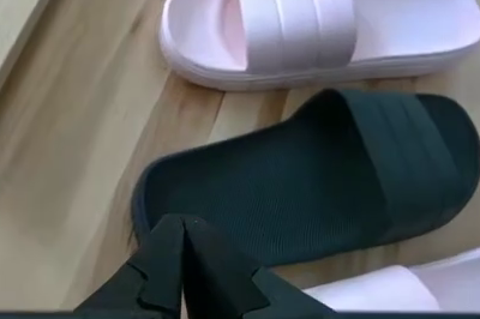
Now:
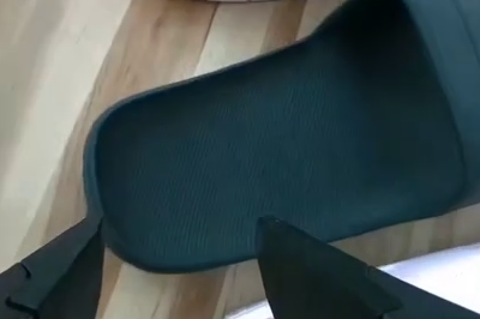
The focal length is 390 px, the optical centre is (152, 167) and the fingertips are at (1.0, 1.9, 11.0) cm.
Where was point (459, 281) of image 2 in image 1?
[385, 290]
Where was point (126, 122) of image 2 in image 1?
[164, 173]
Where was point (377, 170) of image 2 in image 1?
[335, 211]
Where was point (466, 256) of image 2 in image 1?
[395, 273]
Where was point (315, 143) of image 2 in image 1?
[292, 193]
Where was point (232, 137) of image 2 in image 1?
[236, 185]
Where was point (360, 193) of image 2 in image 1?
[324, 227]
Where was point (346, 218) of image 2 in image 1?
[312, 245]
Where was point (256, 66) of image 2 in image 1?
[252, 138]
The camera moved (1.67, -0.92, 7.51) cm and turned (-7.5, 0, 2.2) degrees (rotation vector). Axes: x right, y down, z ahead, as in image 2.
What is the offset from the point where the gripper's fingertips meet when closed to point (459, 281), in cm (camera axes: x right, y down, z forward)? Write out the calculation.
In image 1: (385, 290)
Lens distortion: small
Without the rotation = (385, 290) rotated by (7.5, 0, -2.2) degrees = (381, 227)
Parallax in x = 381 − 459 = -78 px
Pixels from centre = 381 − 152 = 229 px
Depth = (focal length × move right − pixels from centre × move ahead) ÷ parallax = (390 × 1.67 − 229 × 7.51) ÷ (-78) = (651.3 − 1719.79) ÷ (-78) = -1068.49 ÷ (-78) = 13.7 cm
Right of the camera = (x − centre x) × depth ÷ focal length = (459 − 152) × 13.7 ÷ 390 = 10.8 cm
Down from the camera = (y − centre y) × depth ÷ focal length = (281 − 167) × 13.7 ÷ 390 = 4.0 cm
From the fingertips = (right, down, depth) − fingertips = (10.8, 4.0, 13.7) − (1.0, 1.9, 11.0) = (9.8, 2.1, 2.7) cm
Would the fingertips close on that exact spot? no
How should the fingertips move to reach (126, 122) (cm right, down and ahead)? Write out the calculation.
In image 1: (164, 173)
Lens distortion: small
Without the rotation = (164, 173) rotated by (7.5, 0, -2.2) degrees = (163, 121)
Parallax in x = 163 − 126 = 37 px
Pixels from centre = 163 − 152 = 11 px
Depth = (focal length × move right − pixels from centre × move ahead) ÷ parallax = (390 × 1.67 − 11 × 7.51) ÷ 37 = (651.3 − 82.61) ÷ 37 = 568.69 ÷ 37 = 15.4 cm
Right of the camera = (x − centre x) × depth ÷ focal length = (126 − 152) × 15.4 ÷ 390 = -1.0 cm
Down from the camera = (y − centre y) × depth ÷ focal length = (122 − 167) × 15.4 ÷ 390 = -1.8 cm
From the fingertips = (right, down, depth) − fingertips = (-1.0, -1.8, 15.4) − (1.0, 1.9, 11.0) = (-2.0, -3.7, 4.4) cm
Would the fingertips close on that exact spot? no
